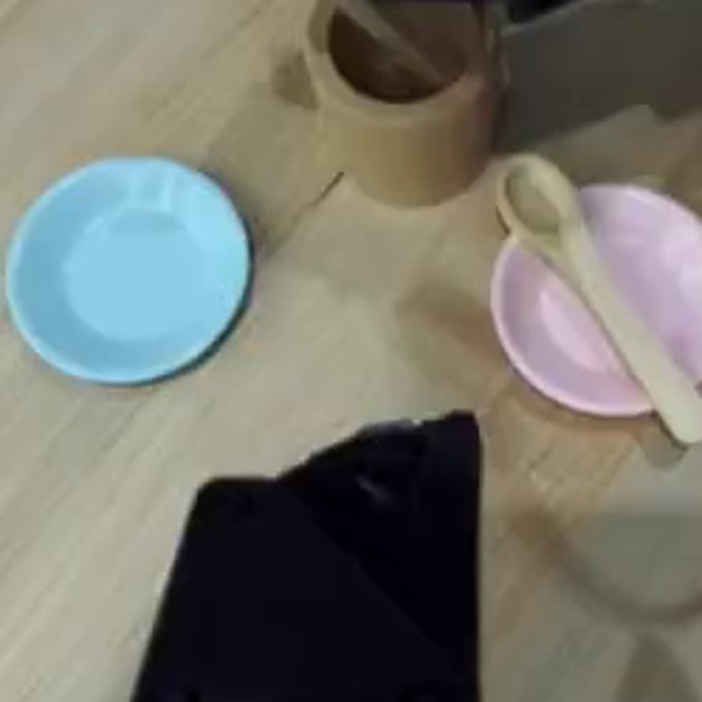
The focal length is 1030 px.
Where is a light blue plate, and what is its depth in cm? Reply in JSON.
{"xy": [131, 260], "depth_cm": 34.4}
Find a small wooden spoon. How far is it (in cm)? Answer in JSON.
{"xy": [537, 193], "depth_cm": 33.9}
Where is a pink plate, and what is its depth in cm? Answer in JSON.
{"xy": [655, 241], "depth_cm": 34.3}
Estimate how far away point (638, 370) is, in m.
0.324
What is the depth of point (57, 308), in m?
0.338
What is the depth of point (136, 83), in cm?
36.6
